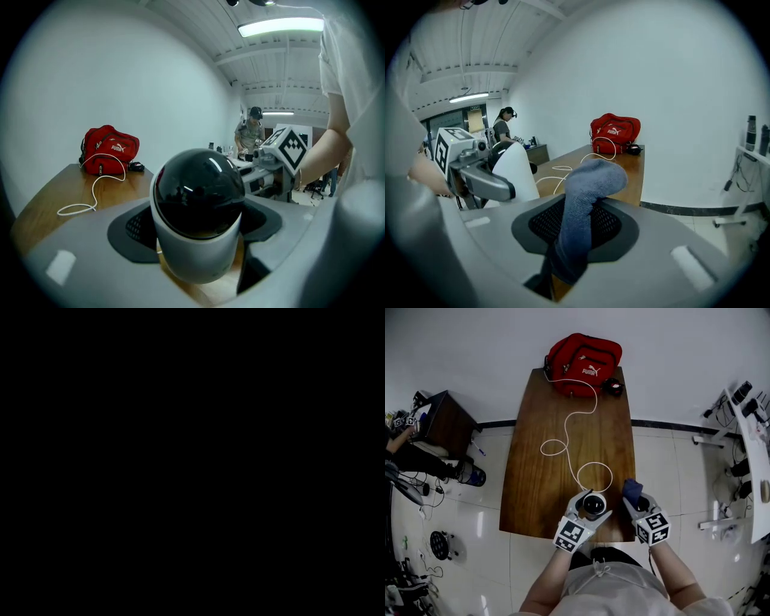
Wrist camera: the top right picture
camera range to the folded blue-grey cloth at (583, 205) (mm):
81
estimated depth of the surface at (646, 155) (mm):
693
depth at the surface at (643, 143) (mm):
685
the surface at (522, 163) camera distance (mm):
127
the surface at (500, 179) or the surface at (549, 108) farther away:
surface at (549, 108)
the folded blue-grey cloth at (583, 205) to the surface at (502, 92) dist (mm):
4415
